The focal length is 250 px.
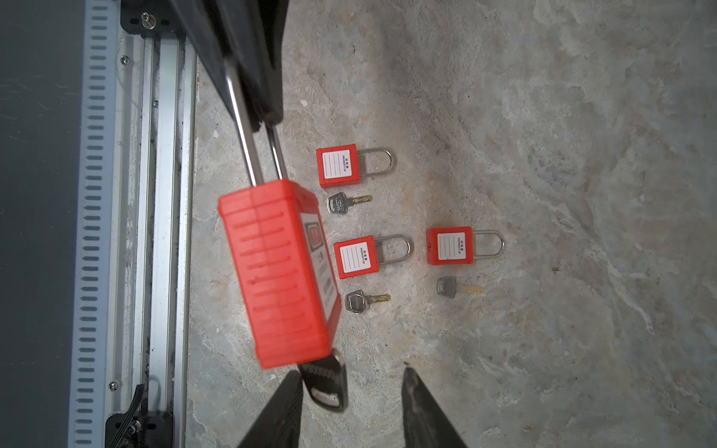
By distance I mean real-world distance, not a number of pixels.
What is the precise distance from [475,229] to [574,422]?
243 millimetres

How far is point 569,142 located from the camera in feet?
0.983

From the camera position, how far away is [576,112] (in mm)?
300

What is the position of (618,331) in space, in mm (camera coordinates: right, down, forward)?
(324, 98, 297)

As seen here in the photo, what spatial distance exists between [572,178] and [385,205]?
225 millimetres

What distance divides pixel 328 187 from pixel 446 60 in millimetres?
201

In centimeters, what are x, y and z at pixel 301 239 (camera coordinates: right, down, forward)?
(-1.1, 0.0, 6.6)

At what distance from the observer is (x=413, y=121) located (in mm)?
300

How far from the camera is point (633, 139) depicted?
299 mm

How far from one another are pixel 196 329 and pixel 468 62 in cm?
43.9

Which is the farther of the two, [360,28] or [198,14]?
[360,28]

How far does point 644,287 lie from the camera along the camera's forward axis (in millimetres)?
298

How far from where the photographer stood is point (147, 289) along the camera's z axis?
301 mm

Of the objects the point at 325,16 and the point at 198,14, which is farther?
the point at 325,16

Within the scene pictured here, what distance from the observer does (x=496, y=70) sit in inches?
11.82

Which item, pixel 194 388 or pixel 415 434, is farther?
pixel 194 388

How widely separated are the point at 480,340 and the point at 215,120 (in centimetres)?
40.0

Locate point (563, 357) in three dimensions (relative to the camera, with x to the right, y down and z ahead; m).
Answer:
(0.258, 0.128, 0.297)

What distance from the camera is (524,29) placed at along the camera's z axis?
0.987ft

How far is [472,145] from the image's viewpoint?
0.982ft

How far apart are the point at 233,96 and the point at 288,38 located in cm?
30.1
